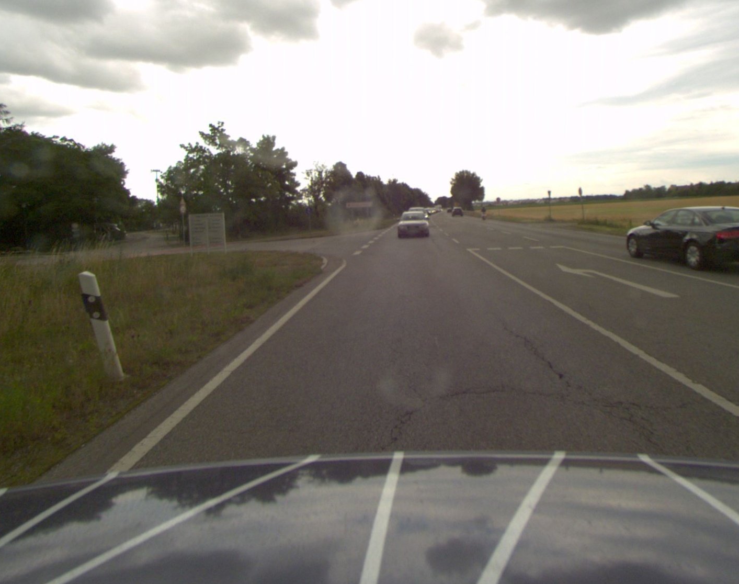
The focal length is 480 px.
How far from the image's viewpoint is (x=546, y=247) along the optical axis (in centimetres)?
1816

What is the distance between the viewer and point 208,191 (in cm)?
3809

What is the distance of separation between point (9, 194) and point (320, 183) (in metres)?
30.0

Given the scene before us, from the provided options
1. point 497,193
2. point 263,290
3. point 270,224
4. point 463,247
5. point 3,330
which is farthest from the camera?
point 497,193

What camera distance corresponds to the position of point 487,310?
7.79 metres

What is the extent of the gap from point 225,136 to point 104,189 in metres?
21.0

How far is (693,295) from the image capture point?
830 centimetres

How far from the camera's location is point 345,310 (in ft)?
27.3

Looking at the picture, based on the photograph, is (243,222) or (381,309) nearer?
(381,309)

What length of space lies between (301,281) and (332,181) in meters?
50.3

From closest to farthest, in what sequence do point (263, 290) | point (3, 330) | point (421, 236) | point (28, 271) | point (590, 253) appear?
point (3, 330)
point (263, 290)
point (28, 271)
point (590, 253)
point (421, 236)

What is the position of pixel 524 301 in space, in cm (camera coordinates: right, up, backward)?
(279, -15, -843)

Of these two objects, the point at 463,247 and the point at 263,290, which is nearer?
the point at 263,290

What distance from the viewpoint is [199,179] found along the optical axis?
45.5 meters

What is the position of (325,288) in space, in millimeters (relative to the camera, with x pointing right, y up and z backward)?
(-933, 119, -10801)

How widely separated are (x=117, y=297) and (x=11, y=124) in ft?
140

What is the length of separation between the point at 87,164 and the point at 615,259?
55.0 meters

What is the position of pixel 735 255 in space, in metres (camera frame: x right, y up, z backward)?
(7.05, 0.68, -8.70)

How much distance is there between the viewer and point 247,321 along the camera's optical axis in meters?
7.77

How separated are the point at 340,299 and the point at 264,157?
108 ft

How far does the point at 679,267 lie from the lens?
11.5 metres

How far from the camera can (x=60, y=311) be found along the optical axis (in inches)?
340

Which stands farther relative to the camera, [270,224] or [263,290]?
[270,224]
